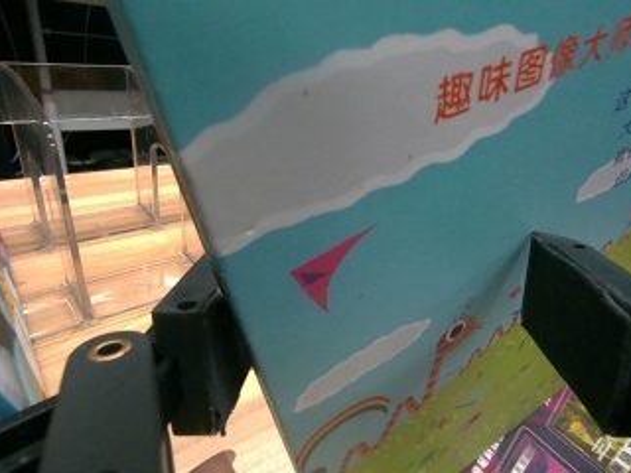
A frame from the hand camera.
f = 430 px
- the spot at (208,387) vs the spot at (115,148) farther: the spot at (115,148)
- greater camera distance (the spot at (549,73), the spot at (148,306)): the spot at (148,306)
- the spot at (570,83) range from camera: 0.07 m
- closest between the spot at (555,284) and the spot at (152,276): the spot at (555,284)
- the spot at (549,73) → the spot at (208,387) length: 0.08 m
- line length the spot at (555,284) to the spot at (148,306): 0.27 m
